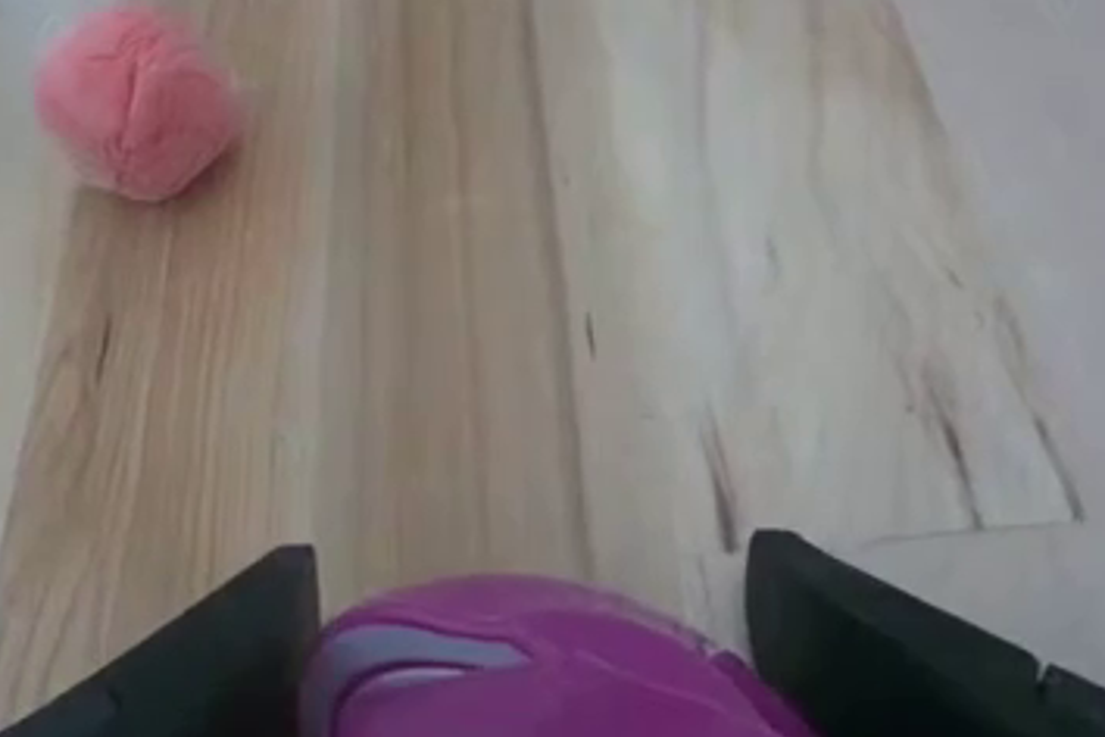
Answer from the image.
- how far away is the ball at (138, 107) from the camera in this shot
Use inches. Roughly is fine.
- 6 in.
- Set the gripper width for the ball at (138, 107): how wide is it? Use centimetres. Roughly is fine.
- 3 cm.
